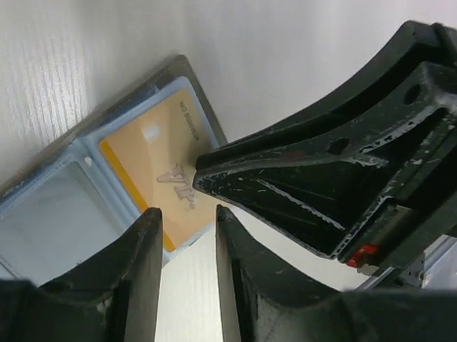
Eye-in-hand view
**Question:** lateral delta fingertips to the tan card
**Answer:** left: 1.9 centimeters

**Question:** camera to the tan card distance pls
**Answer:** 20.6 centimeters

